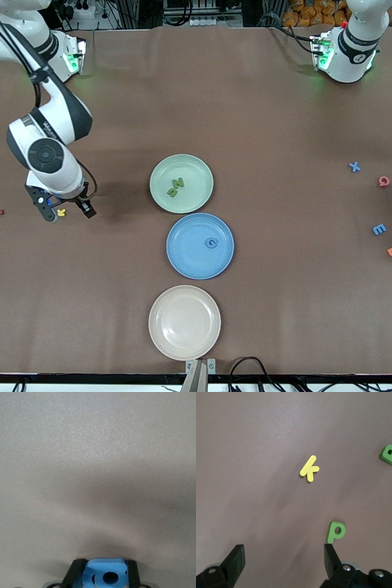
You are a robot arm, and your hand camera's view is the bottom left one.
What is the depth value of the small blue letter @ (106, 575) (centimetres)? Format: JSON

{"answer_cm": 15.2}

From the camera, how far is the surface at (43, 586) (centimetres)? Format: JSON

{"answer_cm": 16.5}

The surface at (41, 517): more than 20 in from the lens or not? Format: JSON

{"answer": false}

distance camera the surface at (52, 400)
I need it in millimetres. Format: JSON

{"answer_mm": 148}

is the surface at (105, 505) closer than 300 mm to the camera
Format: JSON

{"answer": true}

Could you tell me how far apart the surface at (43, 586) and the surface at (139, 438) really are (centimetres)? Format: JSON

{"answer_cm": 13.5}

